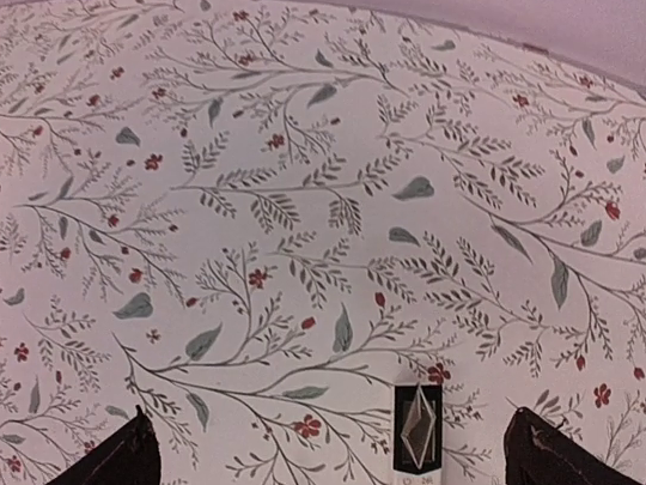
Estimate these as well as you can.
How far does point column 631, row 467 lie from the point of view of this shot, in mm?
212 mm

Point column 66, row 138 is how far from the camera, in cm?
36.8 cm

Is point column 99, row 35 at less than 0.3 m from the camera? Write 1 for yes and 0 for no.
0

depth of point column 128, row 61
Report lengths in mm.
406 mm

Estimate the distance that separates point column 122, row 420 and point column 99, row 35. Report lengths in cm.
46.9 cm

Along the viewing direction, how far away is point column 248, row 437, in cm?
24.9 cm

